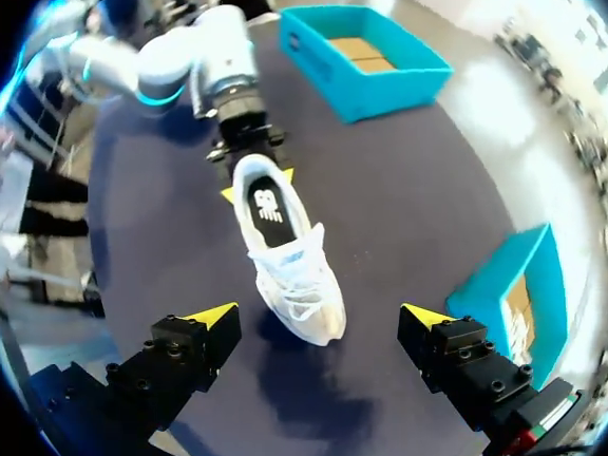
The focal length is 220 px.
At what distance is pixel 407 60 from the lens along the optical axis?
1.453ft

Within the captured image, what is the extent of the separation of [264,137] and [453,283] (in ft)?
1.448

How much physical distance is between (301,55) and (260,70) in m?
0.116

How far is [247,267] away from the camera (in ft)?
1.151

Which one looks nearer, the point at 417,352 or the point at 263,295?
the point at 417,352

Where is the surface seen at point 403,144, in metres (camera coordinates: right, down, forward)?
(0.217, -0.186, 0.429)

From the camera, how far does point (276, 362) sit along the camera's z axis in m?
0.315

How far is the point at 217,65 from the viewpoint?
0.836 ft

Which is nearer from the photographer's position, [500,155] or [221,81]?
[221,81]

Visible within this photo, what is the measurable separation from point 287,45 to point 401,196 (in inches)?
19.65

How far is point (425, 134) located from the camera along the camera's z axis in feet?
1.455

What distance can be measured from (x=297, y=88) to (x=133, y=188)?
43.6cm

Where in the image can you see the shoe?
(286, 253)

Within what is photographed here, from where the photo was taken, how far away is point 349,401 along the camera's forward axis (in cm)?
30.0

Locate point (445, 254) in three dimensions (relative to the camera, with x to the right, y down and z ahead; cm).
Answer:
(28.0, 5.4, 37.3)

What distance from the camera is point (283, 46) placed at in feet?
1.560

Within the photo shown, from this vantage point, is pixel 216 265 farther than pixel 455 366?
Yes

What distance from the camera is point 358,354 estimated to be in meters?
0.325
